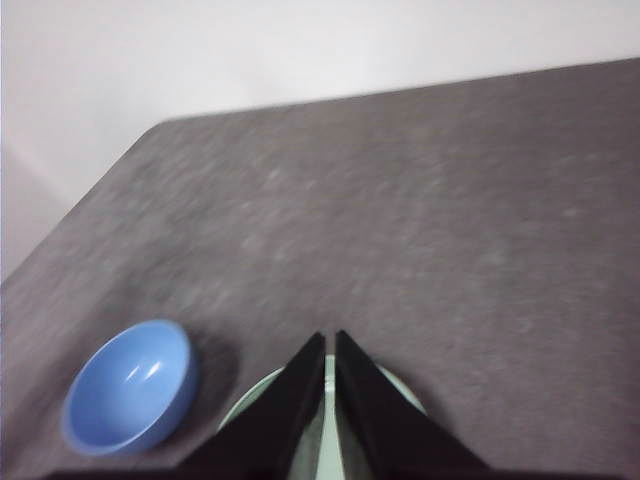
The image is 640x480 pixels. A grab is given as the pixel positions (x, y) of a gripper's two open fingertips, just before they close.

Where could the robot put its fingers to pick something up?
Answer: [[155, 380], [194, 331]]

